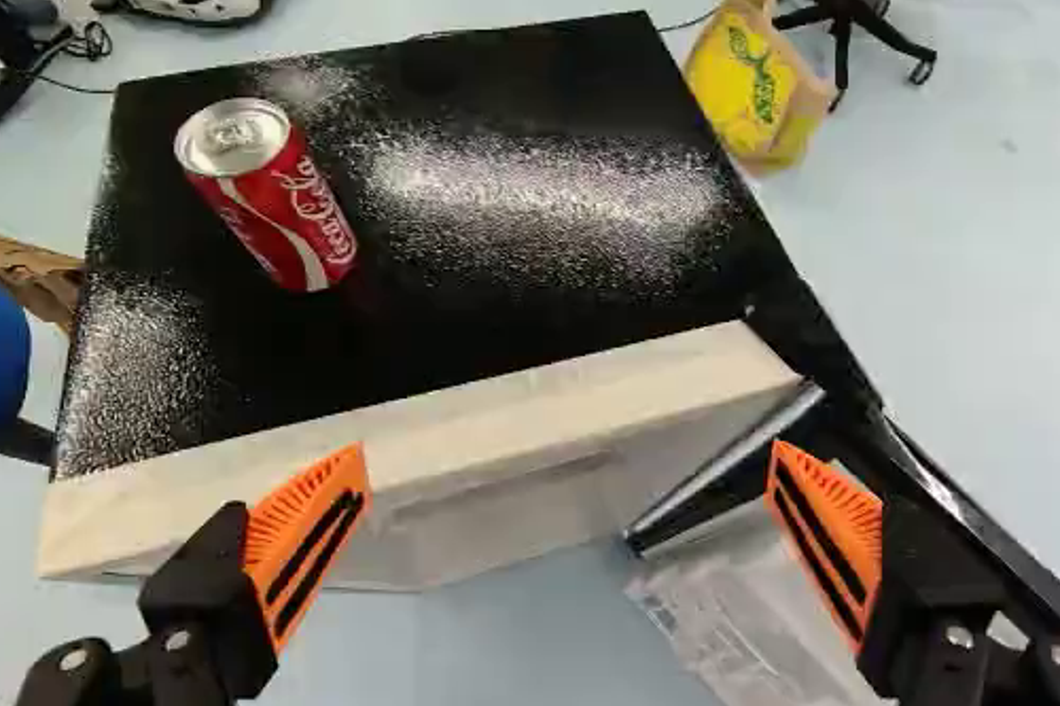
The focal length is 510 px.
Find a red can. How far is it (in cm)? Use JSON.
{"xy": [238, 151], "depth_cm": 25.1}
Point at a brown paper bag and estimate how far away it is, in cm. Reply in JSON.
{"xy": [41, 278], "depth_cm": 91.1}
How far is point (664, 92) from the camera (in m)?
0.430
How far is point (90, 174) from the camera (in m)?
1.407
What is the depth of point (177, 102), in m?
0.407
